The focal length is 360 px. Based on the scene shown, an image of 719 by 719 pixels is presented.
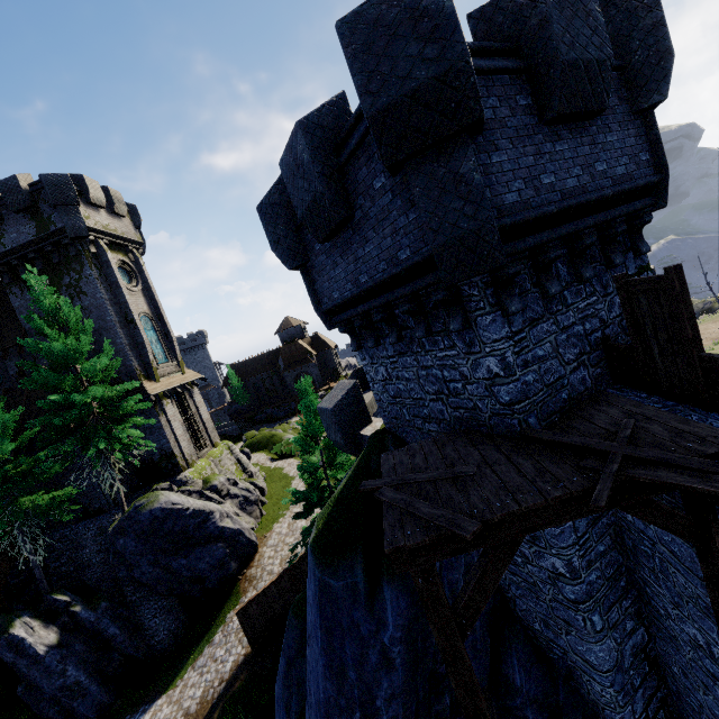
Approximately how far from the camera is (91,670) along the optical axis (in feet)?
59.8

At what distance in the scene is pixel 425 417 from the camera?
26.5 feet

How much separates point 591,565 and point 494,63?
26.5 ft

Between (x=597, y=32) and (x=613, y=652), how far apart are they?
10156 millimetres

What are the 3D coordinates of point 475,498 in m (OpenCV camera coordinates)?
(1.51, 1.81, 4.68)

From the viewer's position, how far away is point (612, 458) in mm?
4305

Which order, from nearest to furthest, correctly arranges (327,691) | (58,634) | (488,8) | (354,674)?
(488,8) < (354,674) < (327,691) < (58,634)

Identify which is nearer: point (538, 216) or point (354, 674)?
point (538, 216)

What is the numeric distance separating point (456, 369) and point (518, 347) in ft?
3.88

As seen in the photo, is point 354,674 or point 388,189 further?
point 354,674

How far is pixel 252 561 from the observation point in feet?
71.5

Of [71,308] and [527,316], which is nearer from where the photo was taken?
[527,316]

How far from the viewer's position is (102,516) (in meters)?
21.2

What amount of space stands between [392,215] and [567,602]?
7.29 m

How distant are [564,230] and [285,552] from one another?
22.4 metres

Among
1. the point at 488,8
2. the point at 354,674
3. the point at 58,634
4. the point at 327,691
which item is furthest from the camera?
the point at 58,634

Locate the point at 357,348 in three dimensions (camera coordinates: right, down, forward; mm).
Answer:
(-44, -279, 9383)

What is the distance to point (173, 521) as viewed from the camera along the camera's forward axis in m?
19.2

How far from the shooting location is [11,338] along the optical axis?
2327cm

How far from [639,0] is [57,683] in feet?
101

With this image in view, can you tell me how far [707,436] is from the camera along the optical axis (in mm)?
4230

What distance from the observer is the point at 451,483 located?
524 centimetres

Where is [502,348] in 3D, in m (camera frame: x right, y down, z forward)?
(2.24, -0.17, 5.62)
